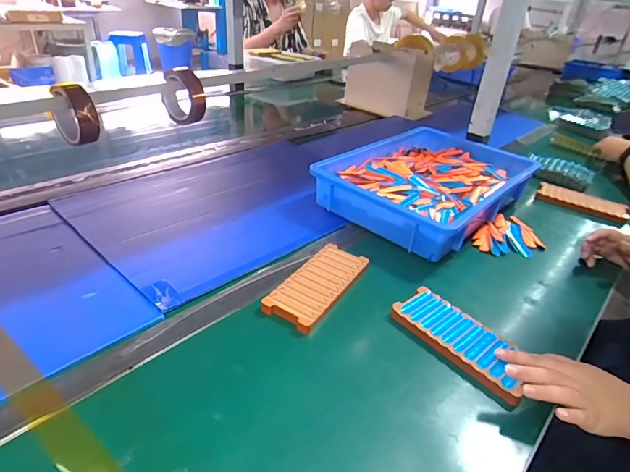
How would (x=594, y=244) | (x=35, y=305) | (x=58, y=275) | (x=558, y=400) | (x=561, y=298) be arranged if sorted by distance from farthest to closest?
(x=594, y=244) > (x=561, y=298) > (x=58, y=275) > (x=35, y=305) > (x=558, y=400)

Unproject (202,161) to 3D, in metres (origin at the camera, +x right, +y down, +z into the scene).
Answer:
(-0.260, -0.173, 0.954)

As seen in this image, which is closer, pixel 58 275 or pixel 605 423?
pixel 605 423

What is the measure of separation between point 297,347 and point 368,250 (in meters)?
0.24

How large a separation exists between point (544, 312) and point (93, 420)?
1.905ft

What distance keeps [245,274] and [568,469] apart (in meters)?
0.56

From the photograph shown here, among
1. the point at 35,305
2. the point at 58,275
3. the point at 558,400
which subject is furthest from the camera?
the point at 58,275

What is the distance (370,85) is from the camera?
1467mm

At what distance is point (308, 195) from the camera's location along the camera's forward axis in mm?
803

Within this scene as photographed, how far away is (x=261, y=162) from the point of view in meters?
0.97

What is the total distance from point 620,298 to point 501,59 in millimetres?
820

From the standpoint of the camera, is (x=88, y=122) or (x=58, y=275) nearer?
(x=58, y=275)

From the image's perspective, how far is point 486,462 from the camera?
0.40 meters

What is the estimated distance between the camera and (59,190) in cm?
78.0

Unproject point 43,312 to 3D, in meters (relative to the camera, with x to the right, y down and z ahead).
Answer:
(-0.332, 0.093, 0.504)

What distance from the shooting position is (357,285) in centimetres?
59.9

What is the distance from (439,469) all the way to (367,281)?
0.911 feet

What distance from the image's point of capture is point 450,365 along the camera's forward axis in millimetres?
486

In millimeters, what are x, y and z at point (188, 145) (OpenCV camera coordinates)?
(-322, -230, 1053)

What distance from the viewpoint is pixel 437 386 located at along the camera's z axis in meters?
0.47

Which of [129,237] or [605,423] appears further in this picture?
[129,237]

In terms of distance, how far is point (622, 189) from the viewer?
1122 mm

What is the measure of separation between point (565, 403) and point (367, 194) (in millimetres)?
403
